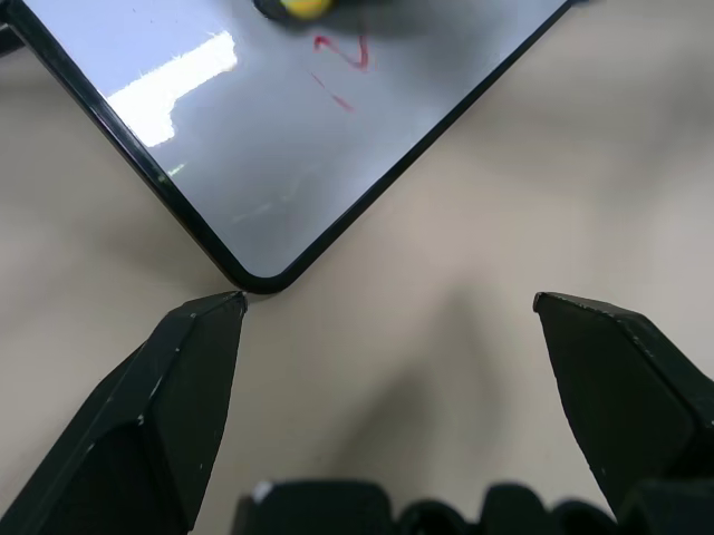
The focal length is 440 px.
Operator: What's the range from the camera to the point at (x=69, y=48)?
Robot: Depth: 11.1 centimeters.
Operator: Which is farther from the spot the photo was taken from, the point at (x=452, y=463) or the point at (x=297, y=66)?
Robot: The point at (x=297, y=66), by depth.
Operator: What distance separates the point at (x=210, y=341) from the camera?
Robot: Maybe 7.8 centimeters.
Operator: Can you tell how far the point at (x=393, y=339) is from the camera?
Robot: About 13.2 centimeters.
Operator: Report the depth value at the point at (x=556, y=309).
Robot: The depth is 9.5 centimeters.
